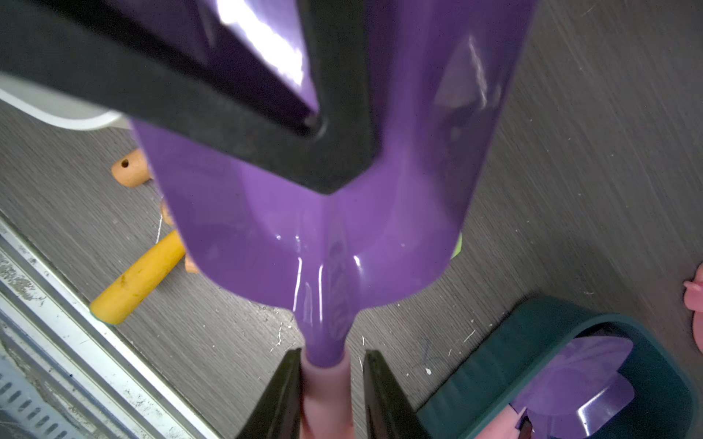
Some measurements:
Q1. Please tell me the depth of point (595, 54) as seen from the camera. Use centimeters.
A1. Roughly 22.8 centimetres

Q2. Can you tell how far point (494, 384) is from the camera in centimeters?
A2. Roughly 21.3 centimetres

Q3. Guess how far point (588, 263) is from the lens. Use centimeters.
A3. Roughly 25.5 centimetres

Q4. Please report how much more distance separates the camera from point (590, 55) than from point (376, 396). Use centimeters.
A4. Roughly 15.9 centimetres

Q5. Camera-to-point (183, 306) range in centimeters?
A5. Roughly 24.1 centimetres

